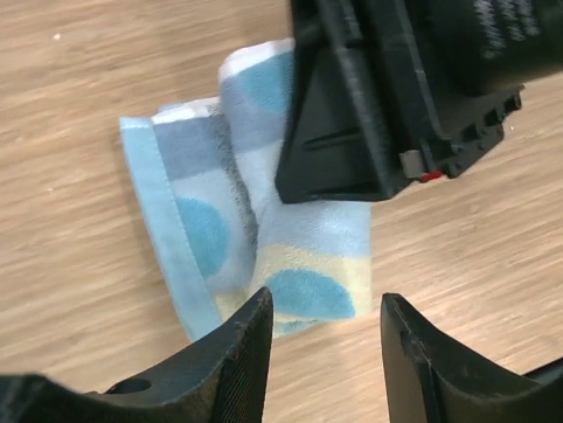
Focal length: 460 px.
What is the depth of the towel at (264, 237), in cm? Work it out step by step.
Real size ≈ 12.7 cm
Endpoints: (218, 97), (296, 331)
Size in pixels = √((296 - 218)² + (331 - 97)²) = 247 px
Depth = focal length × real size / size in pixels = 460 × 12.7 / 247 = 23.7 cm
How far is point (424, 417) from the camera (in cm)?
8.3
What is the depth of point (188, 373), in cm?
8.3
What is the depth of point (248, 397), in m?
0.104
